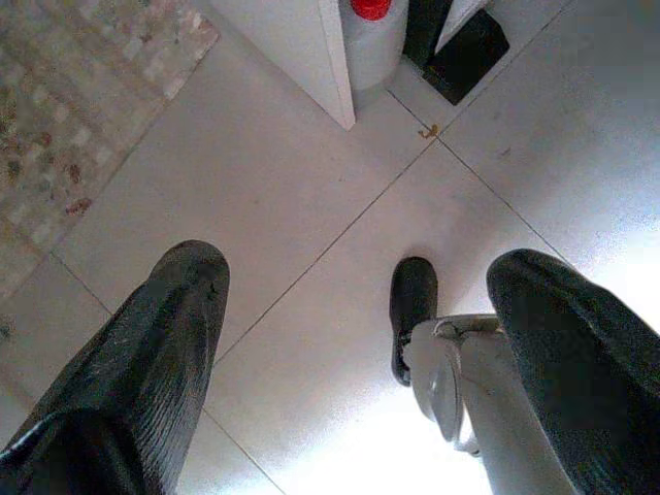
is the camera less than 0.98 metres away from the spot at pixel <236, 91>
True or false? True.
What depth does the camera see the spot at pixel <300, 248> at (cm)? 66.1 centimetres.
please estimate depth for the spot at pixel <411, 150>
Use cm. 64.1 centimetres.
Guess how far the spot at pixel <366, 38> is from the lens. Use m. 0.443 metres.
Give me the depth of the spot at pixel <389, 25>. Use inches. 17.4 inches.
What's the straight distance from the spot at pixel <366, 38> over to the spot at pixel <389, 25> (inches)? 1.1 inches.
